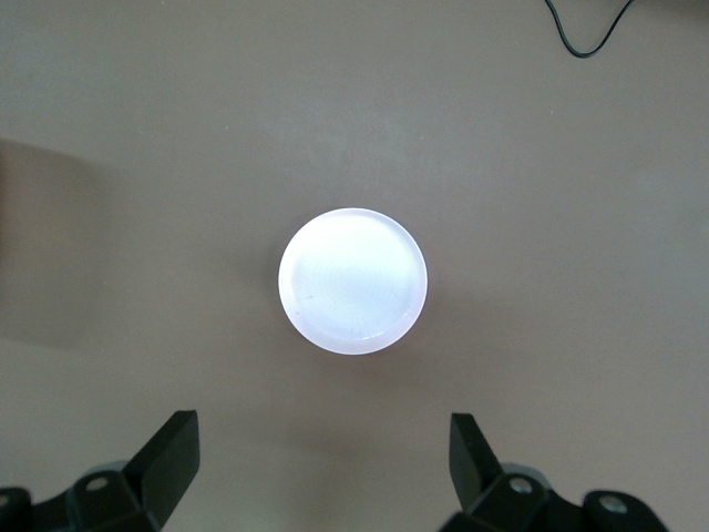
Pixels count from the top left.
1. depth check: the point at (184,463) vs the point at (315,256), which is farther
point at (315,256)
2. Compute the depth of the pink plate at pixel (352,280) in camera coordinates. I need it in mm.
549
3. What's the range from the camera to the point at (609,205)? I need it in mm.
531
